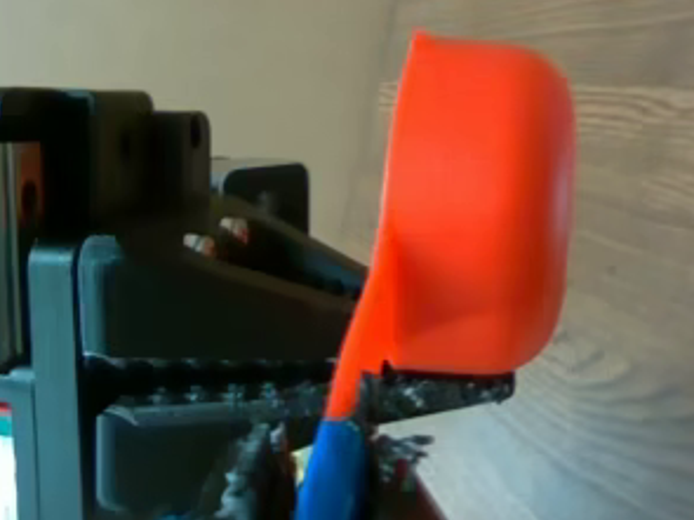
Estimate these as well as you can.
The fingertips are 0.279 meters off the work surface.
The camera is 0.316 meters above the work surface.
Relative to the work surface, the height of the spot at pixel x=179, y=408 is 0.292 meters.
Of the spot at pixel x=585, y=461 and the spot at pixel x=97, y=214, the spot at pixel x=97, y=214 is higher.
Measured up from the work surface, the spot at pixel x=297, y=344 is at 0.274 meters.
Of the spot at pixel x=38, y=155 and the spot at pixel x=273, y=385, the spot at pixel x=273, y=385 is lower.
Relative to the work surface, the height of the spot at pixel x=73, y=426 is 0.308 meters.
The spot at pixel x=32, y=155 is 0.324 meters above the work surface.
